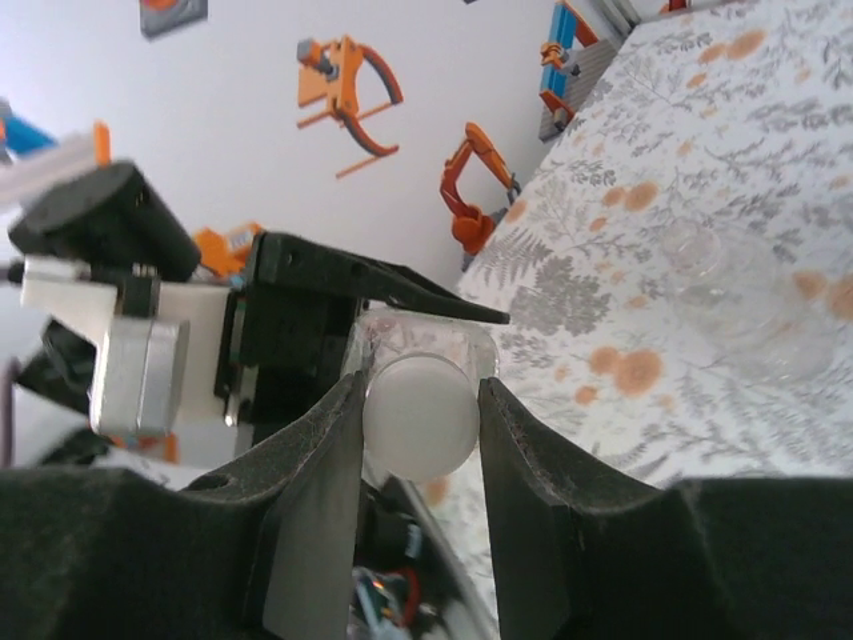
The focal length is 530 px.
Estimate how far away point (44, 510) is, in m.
0.03
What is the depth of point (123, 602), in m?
0.04
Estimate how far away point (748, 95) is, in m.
0.54
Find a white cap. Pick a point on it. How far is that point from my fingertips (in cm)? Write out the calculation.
Where the fingertips would meet: at (422, 385), depth ≈ 14.9 cm
White cap: at (421, 412), depth ≈ 14.0 cm
Forward = object depth - fingertip depth = 14.0 - 14.9 = -0.9 cm
Right of the fingertips ≈ 0.0 cm
Down from the fingertips ≈ 0.6 cm
Straight-line distance = √(forward² + right² + down²) = √((-0.9)² + 0.0² + 0.6²) = 1.1 cm
